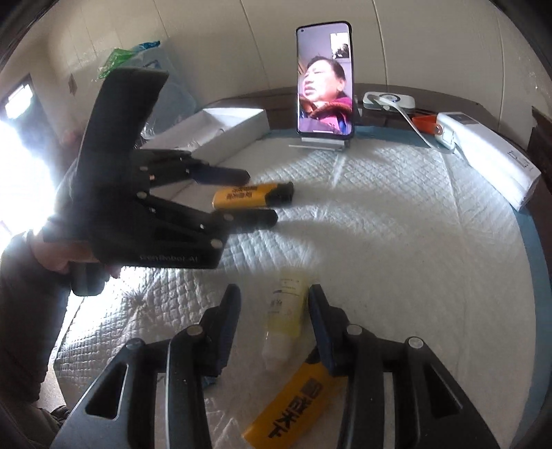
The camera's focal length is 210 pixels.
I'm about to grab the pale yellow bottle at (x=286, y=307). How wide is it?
1.9 centimetres
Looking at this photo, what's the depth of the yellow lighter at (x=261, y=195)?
18.9 centimetres
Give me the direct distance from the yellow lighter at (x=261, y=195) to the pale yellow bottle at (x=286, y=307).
11.0 centimetres
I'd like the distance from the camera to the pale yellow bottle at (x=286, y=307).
10.8 centimetres
